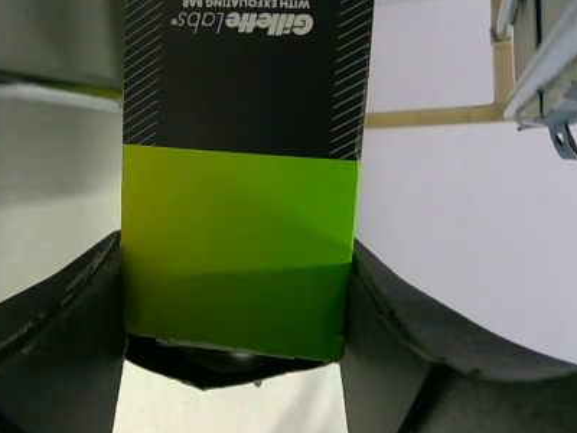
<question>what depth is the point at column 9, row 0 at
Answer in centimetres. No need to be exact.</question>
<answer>Roughly 20 centimetres</answer>
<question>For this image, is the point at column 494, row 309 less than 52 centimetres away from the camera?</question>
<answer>No</answer>
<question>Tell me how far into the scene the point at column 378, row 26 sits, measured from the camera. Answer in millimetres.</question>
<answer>Roughly 772 millimetres</answer>
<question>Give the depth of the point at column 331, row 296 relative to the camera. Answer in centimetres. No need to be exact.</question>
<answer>Roughly 12 centimetres</answer>
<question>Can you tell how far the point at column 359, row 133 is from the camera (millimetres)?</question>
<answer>Roughly 116 millimetres</answer>
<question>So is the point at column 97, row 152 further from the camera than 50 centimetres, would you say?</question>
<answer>No</answer>
